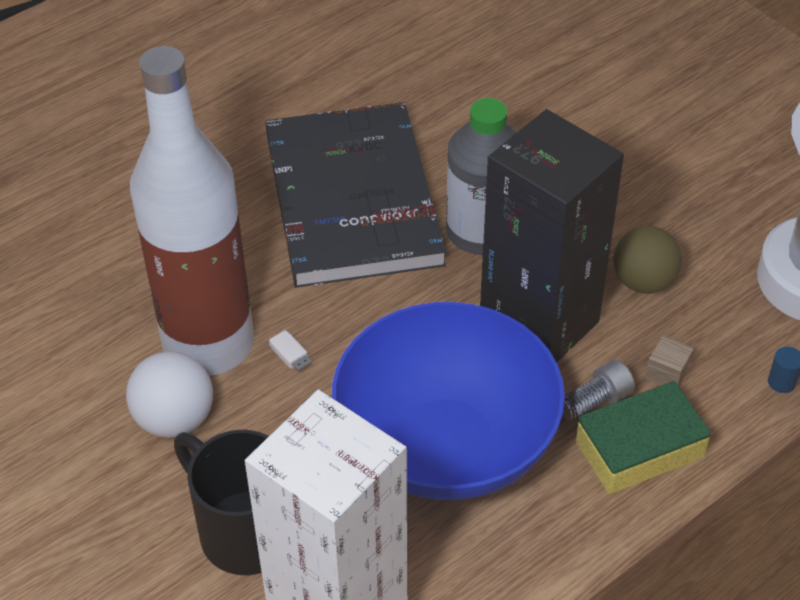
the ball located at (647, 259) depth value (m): 1.24
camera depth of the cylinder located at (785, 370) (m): 1.19
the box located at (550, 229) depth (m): 1.11
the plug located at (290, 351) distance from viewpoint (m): 1.23
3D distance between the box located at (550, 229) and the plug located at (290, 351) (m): 0.25
